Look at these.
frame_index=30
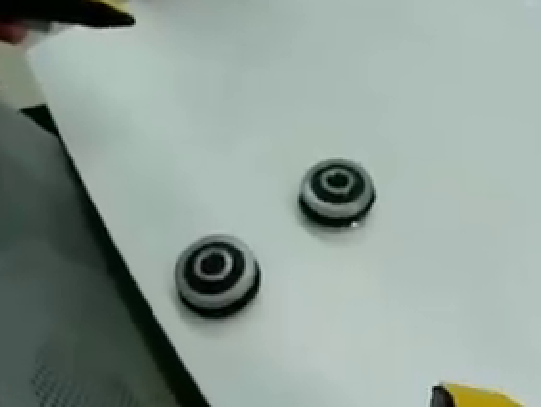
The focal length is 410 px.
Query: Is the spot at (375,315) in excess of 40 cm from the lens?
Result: no
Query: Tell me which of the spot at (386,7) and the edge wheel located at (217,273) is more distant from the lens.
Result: the spot at (386,7)
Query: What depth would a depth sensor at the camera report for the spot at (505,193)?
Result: 22.8 cm
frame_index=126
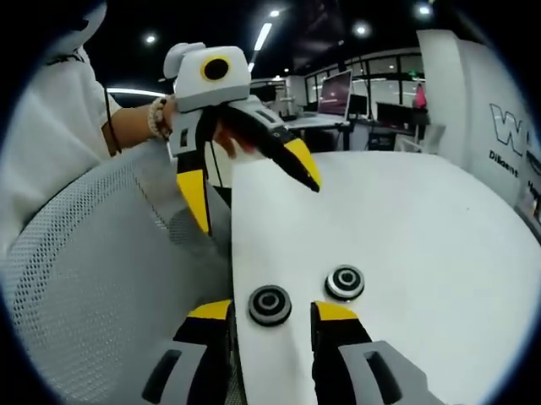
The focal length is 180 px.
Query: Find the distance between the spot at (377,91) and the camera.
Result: 245.3 cm
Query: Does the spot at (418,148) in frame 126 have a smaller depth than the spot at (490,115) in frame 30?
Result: no
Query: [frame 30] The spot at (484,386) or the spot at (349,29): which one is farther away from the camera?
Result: the spot at (349,29)
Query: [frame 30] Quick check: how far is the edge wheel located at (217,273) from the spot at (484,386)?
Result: 14.5 cm
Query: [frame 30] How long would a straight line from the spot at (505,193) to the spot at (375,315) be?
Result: 12.0 cm
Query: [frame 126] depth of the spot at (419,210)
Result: 26.7 cm
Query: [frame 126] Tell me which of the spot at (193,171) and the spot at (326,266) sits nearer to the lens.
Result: the spot at (193,171)
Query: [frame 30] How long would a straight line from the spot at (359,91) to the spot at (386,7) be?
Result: 17.3 cm
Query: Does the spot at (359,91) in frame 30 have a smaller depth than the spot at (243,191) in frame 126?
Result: yes
